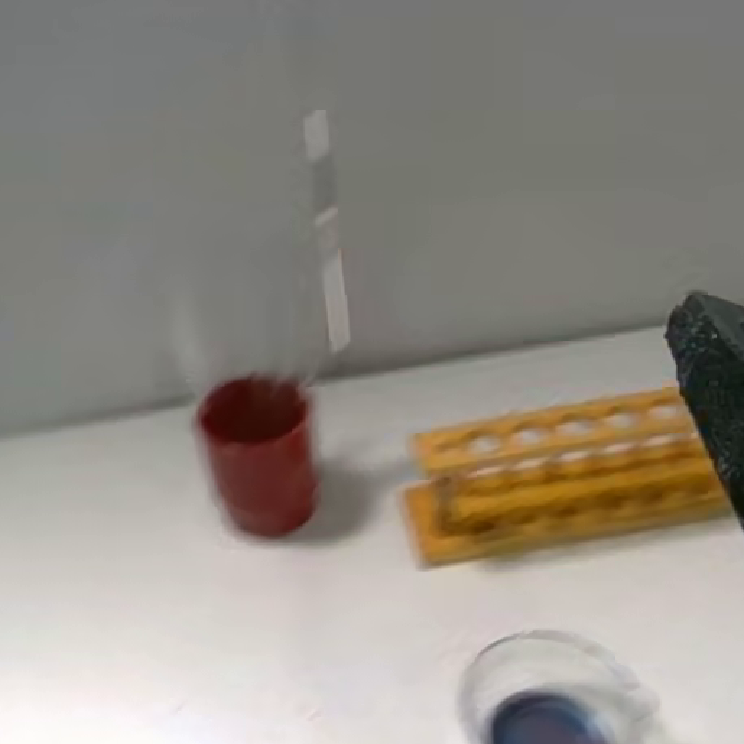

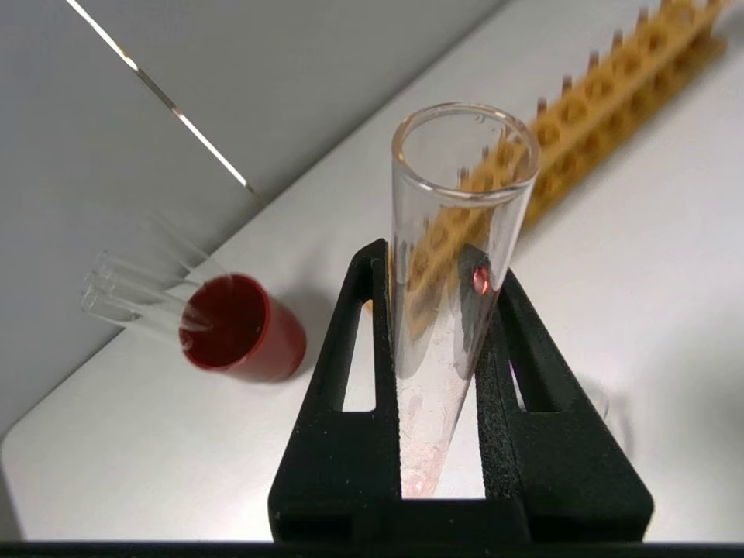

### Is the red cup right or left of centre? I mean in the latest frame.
left

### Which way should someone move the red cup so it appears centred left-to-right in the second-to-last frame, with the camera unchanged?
right

